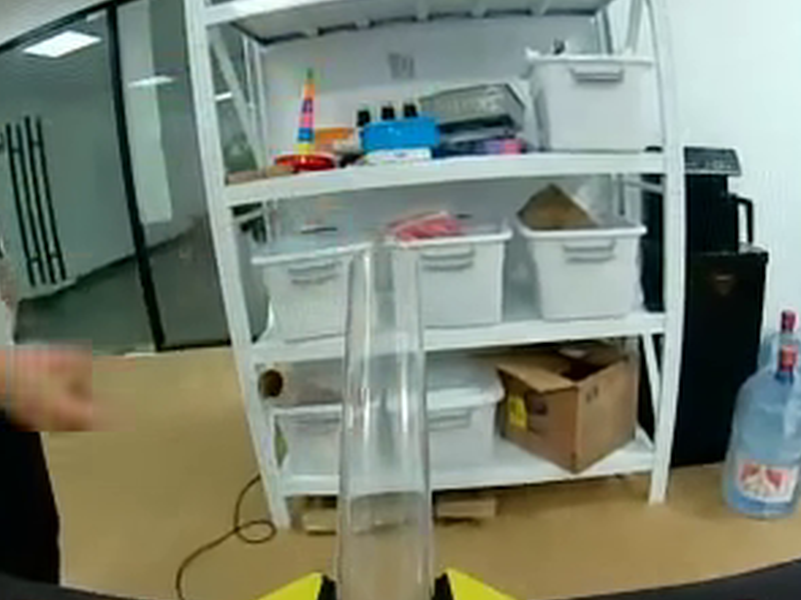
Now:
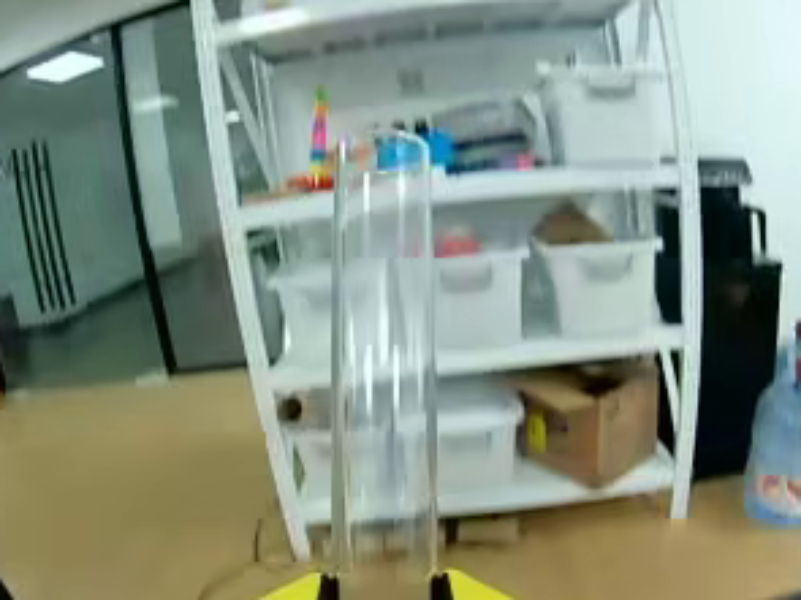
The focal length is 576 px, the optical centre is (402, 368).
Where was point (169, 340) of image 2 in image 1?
[158, 316]
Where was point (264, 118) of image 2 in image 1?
[254, 97]
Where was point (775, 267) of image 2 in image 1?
[761, 256]
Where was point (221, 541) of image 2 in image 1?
[202, 513]
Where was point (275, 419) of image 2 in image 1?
[256, 393]
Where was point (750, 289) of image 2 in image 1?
[735, 277]
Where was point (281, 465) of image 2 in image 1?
[261, 438]
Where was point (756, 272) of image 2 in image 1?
[741, 261]
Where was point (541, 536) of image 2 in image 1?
[518, 513]
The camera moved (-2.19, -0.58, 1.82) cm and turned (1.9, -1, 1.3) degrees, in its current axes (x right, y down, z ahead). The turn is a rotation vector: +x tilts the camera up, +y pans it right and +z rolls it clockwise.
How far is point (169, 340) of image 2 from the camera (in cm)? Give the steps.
Same point in image 1: (158, 316)
Lens distortion: too large to triangulate
Depth: about 340.4 cm
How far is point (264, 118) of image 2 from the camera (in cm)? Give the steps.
Same point in image 1: (254, 97)
Lens distortion: too large to triangulate
Depth: about 168.0 cm
